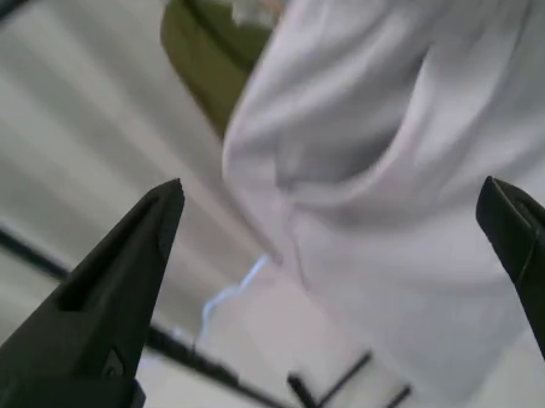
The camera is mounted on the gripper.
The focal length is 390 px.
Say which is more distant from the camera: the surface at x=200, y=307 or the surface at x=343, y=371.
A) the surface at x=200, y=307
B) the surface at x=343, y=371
A) the surface at x=200, y=307
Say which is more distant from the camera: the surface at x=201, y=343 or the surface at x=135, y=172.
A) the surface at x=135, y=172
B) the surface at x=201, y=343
B) the surface at x=201, y=343
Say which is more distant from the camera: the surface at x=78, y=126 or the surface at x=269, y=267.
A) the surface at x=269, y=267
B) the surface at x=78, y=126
A) the surface at x=269, y=267
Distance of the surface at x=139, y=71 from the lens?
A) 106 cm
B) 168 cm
A) 106 cm
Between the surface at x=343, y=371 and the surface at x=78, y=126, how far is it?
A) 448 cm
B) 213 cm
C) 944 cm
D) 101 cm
D) 101 cm
